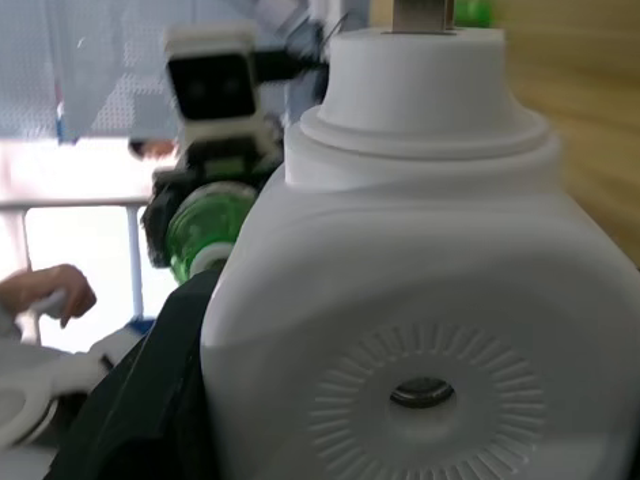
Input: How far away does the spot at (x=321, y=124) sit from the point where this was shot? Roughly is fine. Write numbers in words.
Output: seven centimetres
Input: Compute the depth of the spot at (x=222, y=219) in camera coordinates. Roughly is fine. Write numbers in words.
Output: twenty-six centimetres
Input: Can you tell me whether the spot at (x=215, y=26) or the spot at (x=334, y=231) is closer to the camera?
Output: the spot at (x=334, y=231)
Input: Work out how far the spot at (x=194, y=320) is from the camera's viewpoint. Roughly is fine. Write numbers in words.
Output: eight centimetres
